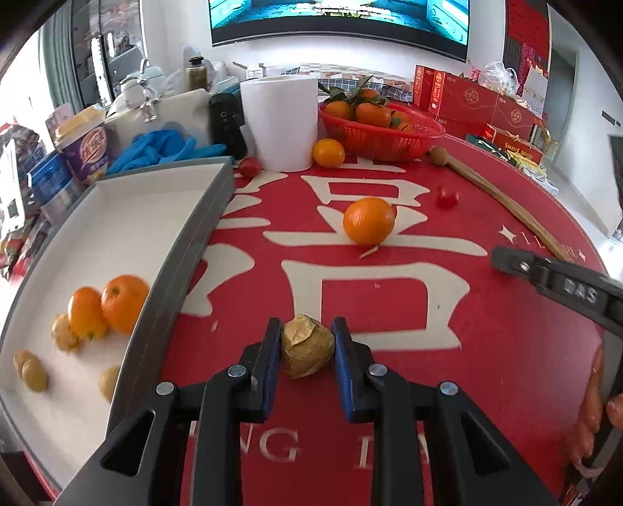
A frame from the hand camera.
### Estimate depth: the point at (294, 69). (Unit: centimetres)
115.7 cm

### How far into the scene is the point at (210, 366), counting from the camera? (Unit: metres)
0.113 m

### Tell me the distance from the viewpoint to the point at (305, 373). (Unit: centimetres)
10.3 cm

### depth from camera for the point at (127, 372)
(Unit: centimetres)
7.9 cm

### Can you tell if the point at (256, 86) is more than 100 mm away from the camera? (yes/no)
Yes

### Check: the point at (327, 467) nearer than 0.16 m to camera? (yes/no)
Yes

